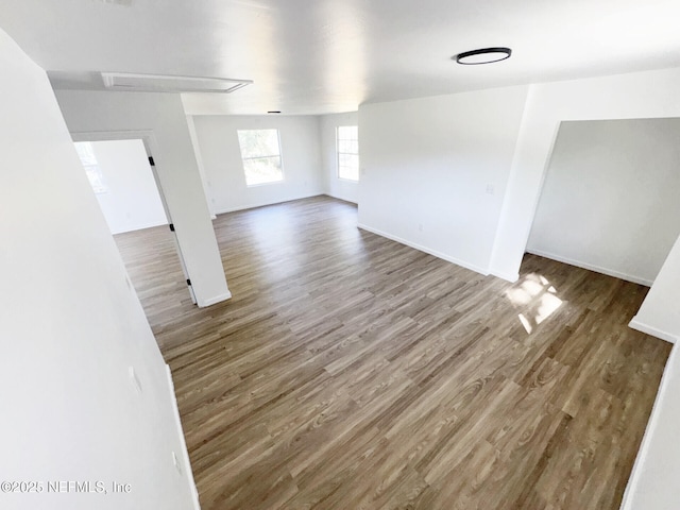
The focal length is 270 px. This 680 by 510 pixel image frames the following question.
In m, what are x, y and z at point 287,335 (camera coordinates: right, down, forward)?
(-0.56, 0.85, 2.88)

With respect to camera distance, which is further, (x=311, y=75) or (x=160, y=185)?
(x=160, y=185)

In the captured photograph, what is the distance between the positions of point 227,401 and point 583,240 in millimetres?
4974

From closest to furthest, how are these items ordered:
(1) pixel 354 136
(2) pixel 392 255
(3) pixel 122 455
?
(3) pixel 122 455
(2) pixel 392 255
(1) pixel 354 136

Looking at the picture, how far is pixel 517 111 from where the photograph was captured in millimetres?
3029

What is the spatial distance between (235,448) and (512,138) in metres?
4.05

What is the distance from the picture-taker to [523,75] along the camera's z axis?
239cm

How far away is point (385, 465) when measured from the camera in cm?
174

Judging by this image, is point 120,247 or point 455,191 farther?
point 120,247

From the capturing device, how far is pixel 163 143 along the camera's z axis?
8.63 ft

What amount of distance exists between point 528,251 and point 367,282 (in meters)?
2.91

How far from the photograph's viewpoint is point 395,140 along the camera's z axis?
4.50 metres

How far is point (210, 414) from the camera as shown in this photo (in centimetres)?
208

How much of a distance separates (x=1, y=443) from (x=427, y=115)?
4.58m

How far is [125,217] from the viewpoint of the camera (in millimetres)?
6070

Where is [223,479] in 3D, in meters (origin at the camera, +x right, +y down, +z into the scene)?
(-0.73, 1.41, 1.69)

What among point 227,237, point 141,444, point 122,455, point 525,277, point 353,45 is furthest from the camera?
point 227,237

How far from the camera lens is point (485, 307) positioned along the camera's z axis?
10.5 ft

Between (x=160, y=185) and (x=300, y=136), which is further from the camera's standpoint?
(x=300, y=136)

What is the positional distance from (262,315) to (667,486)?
314cm

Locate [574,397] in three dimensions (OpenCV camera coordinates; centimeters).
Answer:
(185, 113, 213)

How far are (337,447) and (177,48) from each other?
2.50m

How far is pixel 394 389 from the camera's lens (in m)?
2.25
